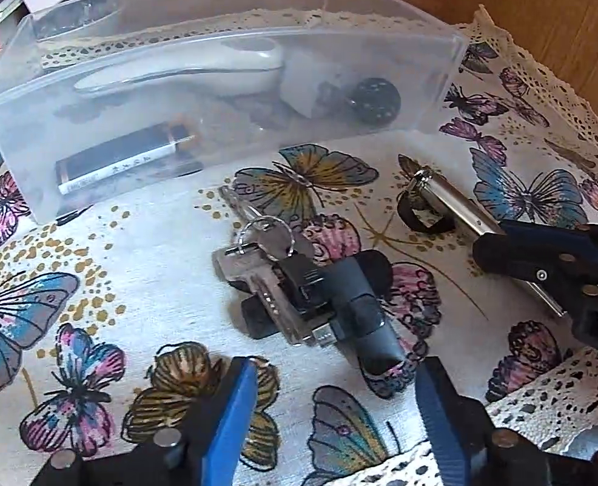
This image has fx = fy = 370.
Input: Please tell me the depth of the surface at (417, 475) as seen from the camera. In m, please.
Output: 0.102 meters
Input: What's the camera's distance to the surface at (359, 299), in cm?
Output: 12.9 centimeters
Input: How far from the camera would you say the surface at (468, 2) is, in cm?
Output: 37.8 centimeters
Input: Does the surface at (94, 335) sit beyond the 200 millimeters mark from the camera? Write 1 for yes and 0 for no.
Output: 0
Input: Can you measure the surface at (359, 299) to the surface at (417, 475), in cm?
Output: 6.6 centimeters
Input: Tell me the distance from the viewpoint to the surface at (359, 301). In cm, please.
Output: 12.9 centimeters
